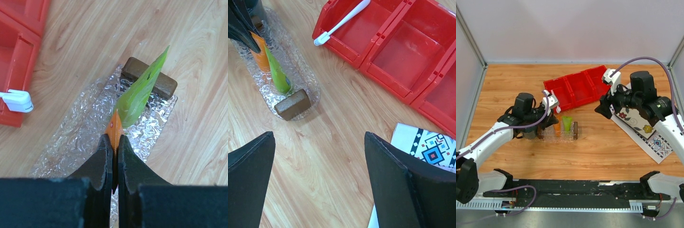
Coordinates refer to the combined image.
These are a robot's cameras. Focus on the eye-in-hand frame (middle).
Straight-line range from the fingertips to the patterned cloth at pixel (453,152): 36.2 centimeters.
